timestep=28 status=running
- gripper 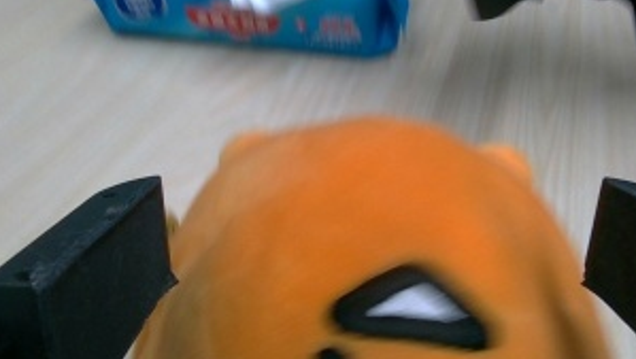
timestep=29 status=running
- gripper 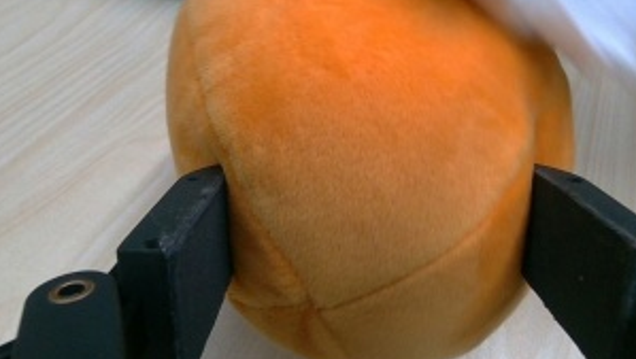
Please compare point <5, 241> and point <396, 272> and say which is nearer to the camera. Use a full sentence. Of point <5, 241> and point <396, 272>, the camera is closer to point <396, 272>.
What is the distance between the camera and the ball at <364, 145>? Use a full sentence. The ball at <364, 145> appears at a camera distance of 2.9 inches.
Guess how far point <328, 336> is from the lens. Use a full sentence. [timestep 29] The distance between the camera and point <328, 336> comes out to 3.3 inches.
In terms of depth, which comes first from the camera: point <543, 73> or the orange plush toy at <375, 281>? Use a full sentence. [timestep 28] Of point <543, 73> and the orange plush toy at <375, 281>, the lower depth value goes to the orange plush toy at <375, 281>.
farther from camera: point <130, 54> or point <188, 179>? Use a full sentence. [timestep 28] Of point <130, 54> and point <188, 179>, the one sitting further away is point <130, 54>.
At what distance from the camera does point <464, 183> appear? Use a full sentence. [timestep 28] The estimated depth of point <464, 183> from the camera is 4.8 inches.
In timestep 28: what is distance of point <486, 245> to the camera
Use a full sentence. The estimated depth of point <486, 245> from the camera is 4.3 inches.
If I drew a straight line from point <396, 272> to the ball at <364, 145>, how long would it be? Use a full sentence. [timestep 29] From point <396, 272> to the ball at <364, 145> it is 0.8 inches.
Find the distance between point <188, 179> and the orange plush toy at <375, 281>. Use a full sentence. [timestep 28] The real-world distance between point <188, 179> and the orange plush toy at <375, 281> is approximately 6.7 inches.
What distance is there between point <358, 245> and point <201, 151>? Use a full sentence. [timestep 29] distance from point <358, 245> to point <201, 151> is roughly 1.3 inches
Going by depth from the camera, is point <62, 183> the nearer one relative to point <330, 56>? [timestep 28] yes
